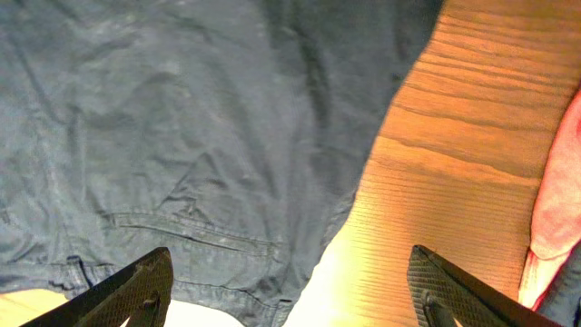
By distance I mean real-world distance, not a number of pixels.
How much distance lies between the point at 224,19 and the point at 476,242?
278mm

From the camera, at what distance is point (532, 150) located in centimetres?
22.6

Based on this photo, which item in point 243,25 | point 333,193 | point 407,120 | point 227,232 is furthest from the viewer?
point 227,232

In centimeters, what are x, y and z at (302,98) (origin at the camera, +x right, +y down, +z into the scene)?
(1.1, -4.7, 21.9)

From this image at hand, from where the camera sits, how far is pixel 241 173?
9.69 inches

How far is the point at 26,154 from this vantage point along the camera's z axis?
9.77 inches

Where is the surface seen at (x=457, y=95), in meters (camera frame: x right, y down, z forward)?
(0.123, -0.048, 0.213)

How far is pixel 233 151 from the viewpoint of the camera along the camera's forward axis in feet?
0.78

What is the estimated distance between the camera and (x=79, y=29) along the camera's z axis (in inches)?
8.16

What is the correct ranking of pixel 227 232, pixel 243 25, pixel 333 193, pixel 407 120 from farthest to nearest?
pixel 227 232, pixel 333 193, pixel 407 120, pixel 243 25

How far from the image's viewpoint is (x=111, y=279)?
0.234 ft

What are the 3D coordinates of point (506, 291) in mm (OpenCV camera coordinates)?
(211, 125, 282)

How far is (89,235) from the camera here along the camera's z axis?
27.9cm

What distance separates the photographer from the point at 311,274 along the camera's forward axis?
0.28 m

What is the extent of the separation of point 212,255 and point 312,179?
0.12 metres

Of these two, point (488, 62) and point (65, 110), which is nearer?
point (488, 62)

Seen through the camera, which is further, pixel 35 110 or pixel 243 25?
pixel 35 110

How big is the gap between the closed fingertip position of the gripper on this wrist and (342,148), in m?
0.15

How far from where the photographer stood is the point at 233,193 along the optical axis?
0.25m

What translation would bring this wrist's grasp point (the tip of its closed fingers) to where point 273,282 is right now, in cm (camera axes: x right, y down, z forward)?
(-1.4, 8.5, 19.7)

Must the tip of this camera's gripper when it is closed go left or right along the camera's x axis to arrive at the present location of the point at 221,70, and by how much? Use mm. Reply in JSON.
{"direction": "left", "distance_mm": 48}

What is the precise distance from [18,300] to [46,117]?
0.23 metres

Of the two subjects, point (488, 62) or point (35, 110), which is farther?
point (35, 110)

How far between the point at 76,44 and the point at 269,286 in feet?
0.86

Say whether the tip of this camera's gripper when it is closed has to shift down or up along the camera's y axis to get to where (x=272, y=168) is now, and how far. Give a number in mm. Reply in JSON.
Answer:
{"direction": "up", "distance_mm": 30}

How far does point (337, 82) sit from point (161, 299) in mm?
177

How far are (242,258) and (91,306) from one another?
9.05 inches
